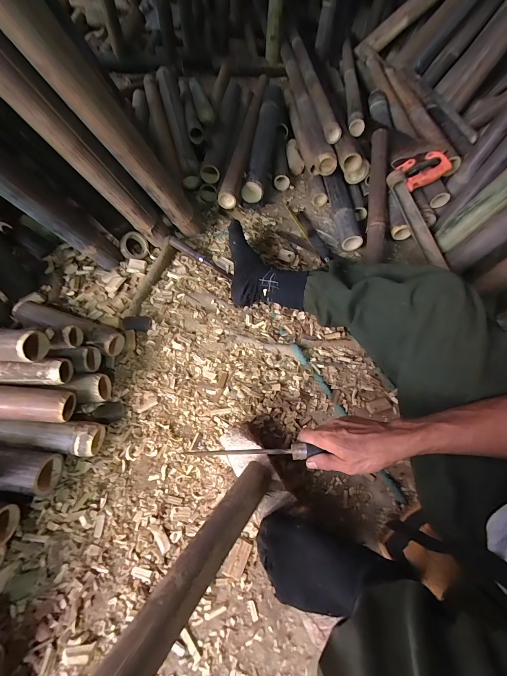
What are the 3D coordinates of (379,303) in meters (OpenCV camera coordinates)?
(0.235, -0.064, 0.525)

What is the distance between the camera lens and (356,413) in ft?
2.038

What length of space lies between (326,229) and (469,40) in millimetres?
1102

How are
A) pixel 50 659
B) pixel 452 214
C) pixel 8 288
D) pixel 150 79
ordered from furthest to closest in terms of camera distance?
pixel 150 79
pixel 452 214
pixel 8 288
pixel 50 659

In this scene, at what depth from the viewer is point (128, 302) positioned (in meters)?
0.717

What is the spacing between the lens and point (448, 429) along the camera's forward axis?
0.369 m

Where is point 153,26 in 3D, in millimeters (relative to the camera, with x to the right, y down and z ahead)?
(-524, -1638, 1481)

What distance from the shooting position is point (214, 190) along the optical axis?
92.8 centimetres

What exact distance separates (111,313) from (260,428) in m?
0.458

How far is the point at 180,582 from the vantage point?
1.089 ft

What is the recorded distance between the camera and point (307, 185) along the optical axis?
100.1cm

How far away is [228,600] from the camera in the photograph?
0.455 metres

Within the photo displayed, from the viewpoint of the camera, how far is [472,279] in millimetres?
760

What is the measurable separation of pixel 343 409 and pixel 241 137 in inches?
35.98

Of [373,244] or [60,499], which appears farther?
[373,244]

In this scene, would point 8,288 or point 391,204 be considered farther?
point 391,204

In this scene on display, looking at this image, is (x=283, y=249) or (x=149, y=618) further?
(x=283, y=249)

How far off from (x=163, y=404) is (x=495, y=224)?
0.871m

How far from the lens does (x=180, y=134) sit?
93.8 cm

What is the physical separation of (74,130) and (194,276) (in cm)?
37.1

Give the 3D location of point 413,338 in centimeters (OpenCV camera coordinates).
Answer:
(27.5, 0.0, 48.6)

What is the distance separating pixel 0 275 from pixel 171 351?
16.84 inches

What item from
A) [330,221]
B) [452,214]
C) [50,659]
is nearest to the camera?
[50,659]
